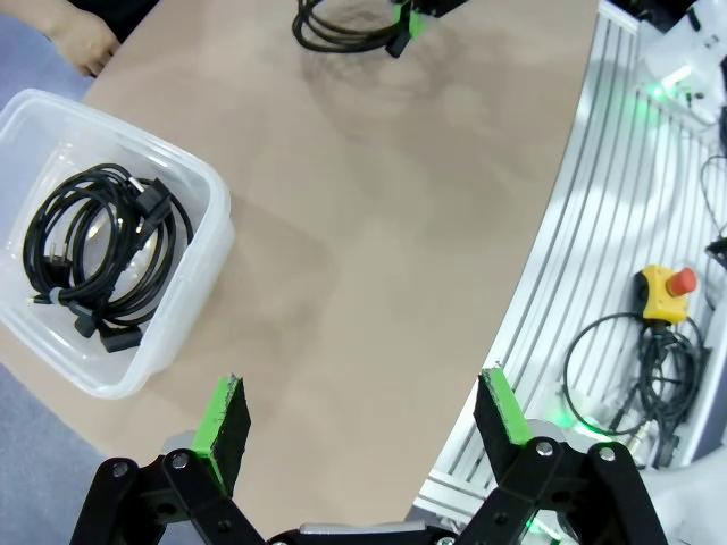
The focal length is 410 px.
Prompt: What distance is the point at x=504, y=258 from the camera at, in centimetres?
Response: Estimated at 41.0 cm.

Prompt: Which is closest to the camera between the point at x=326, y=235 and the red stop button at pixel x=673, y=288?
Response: The point at x=326, y=235 is closer.

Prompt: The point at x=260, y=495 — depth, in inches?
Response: Roughly 14.5 in from the viewpoint.

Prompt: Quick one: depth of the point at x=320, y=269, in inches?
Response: Depth: 15.9 in.

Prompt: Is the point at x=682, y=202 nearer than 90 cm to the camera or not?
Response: Yes.

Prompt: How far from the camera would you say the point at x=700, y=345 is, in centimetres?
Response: Maybe 54.5 cm.

